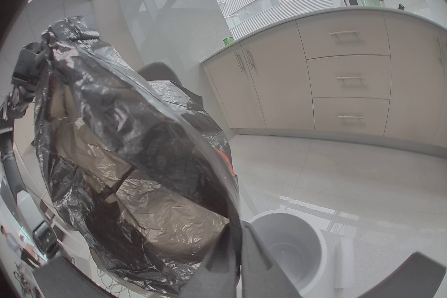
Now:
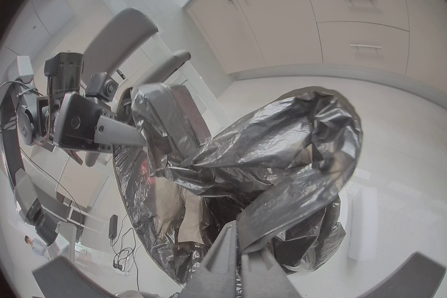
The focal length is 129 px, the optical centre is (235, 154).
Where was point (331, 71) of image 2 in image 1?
[321, 134]
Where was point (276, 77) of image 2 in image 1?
[274, 137]
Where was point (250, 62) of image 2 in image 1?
[252, 123]
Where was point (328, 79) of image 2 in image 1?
[318, 142]
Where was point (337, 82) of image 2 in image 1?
[325, 145]
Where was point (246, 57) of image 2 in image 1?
[250, 117]
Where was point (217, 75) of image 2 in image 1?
[222, 129]
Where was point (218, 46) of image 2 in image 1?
[226, 103]
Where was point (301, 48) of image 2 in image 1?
[298, 116]
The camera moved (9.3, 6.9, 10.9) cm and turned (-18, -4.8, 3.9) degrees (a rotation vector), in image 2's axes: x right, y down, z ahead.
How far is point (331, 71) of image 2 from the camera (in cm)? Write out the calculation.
Match in image 1: (321, 134)
Lens distortion: too large to triangulate
Depth by eye ≈ 56.8 cm
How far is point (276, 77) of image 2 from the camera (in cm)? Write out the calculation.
Match in image 1: (274, 137)
Lens distortion: too large to triangulate
Depth by eye ≈ 84.4 cm
